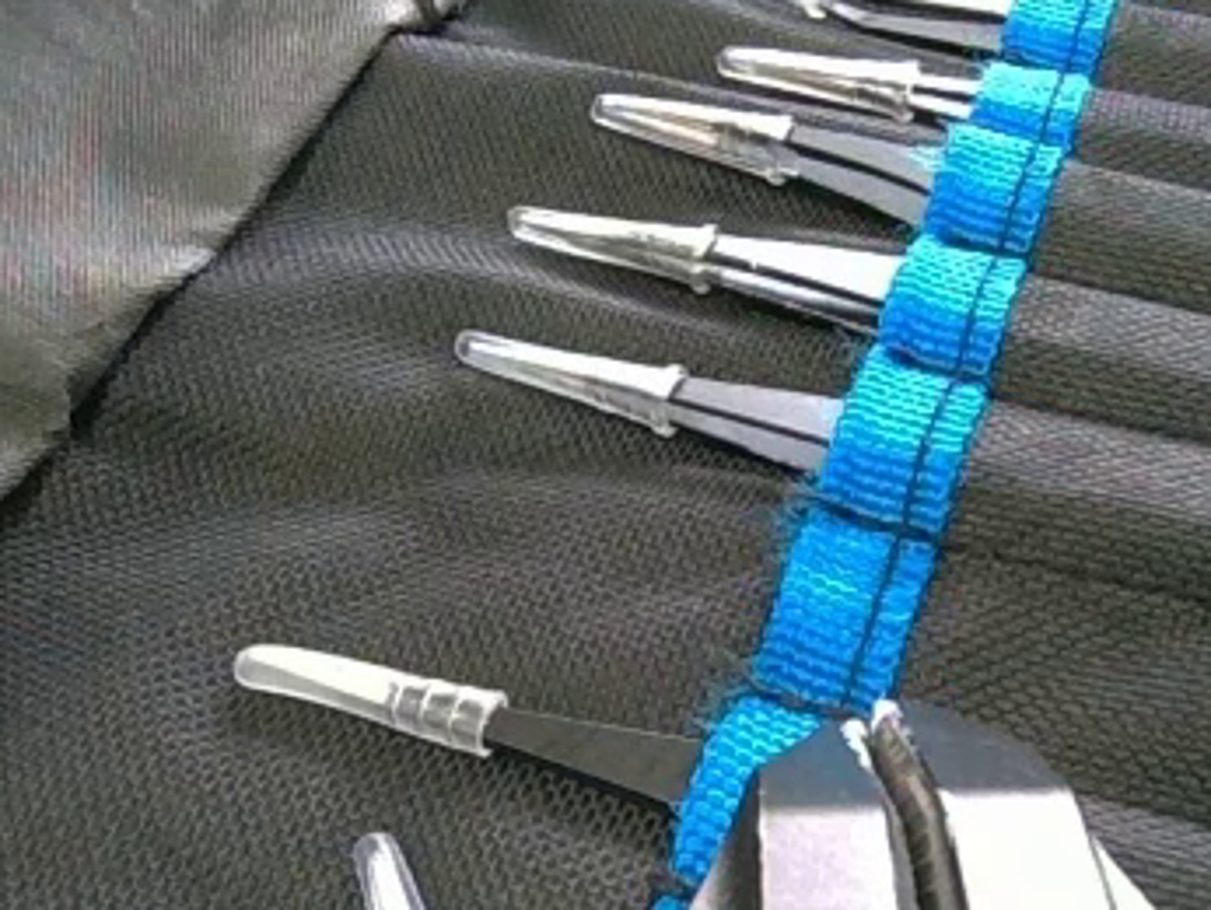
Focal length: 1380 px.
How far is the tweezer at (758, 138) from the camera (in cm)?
15.2
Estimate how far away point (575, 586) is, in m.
0.118
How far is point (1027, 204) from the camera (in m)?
0.138
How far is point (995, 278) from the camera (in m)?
0.131
